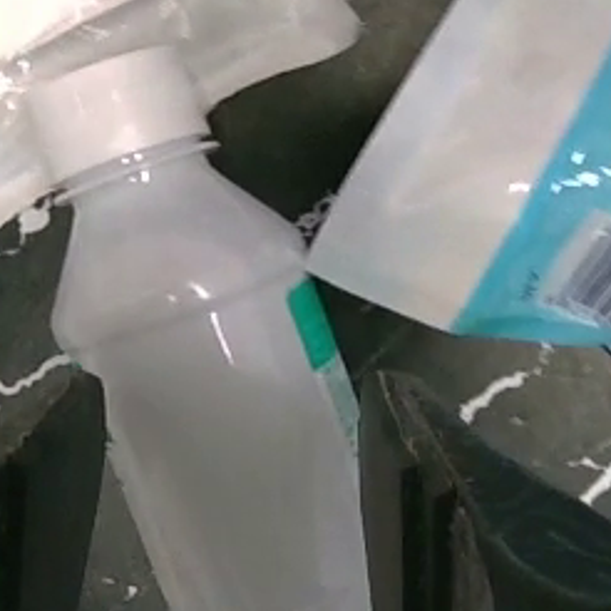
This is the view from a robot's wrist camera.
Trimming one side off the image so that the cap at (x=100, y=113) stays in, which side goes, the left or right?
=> Right
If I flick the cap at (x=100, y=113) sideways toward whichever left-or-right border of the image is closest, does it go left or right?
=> Left
